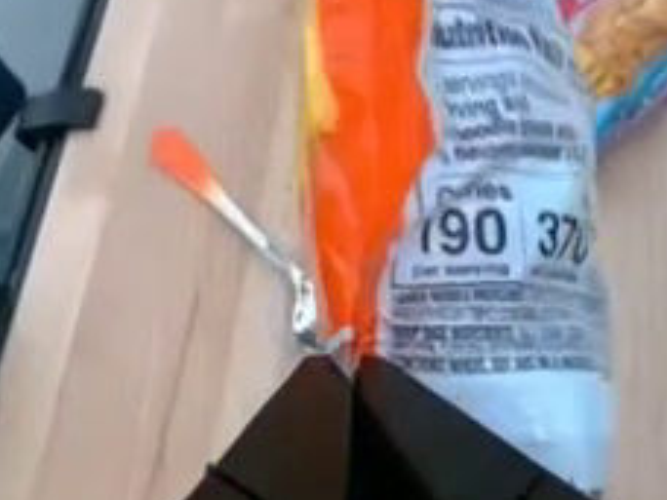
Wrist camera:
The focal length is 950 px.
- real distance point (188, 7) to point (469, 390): 489 mm
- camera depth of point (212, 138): 503 mm
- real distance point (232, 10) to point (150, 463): 263 mm
